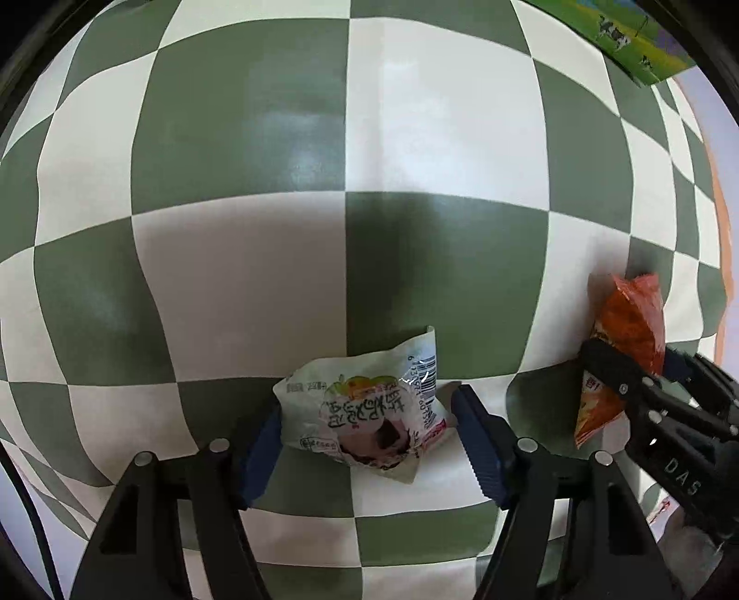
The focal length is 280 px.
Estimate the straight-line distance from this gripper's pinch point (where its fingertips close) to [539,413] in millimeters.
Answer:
95

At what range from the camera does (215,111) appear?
7.0 cm

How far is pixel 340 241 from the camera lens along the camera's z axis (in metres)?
0.095

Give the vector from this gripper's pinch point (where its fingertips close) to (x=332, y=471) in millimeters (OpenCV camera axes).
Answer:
(-19, 42, -4)

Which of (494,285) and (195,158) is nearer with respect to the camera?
(195,158)

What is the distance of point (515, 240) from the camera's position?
0.100m

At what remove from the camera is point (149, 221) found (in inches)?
3.15

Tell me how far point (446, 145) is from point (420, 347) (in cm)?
7.4

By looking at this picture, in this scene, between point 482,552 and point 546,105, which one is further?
point 482,552

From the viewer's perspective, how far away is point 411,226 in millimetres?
97

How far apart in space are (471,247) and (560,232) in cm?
4.4

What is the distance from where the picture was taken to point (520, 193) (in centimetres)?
9.3

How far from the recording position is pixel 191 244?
86 mm

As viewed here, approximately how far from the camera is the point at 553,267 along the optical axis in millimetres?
105

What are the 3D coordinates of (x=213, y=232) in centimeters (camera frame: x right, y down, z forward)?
(-5.4, -2.9, 8.6)

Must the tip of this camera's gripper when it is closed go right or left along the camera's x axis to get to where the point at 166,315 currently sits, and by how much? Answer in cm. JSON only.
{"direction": "left", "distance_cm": 8.2}

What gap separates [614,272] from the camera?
10.9 centimetres

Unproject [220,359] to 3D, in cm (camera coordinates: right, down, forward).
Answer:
(-6.0, 1.7, 10.3)

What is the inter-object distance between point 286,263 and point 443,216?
2.27 inches

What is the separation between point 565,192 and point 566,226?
0.015 m

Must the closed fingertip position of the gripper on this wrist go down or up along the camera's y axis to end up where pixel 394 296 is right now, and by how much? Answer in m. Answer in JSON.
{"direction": "up", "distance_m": 0.042}

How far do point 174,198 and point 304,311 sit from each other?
6.5 centimetres

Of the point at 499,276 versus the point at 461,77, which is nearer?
the point at 461,77

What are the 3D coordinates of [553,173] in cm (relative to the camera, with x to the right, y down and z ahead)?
(7.5, -5.9, 9.0)

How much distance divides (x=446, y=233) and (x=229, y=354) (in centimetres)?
9.5
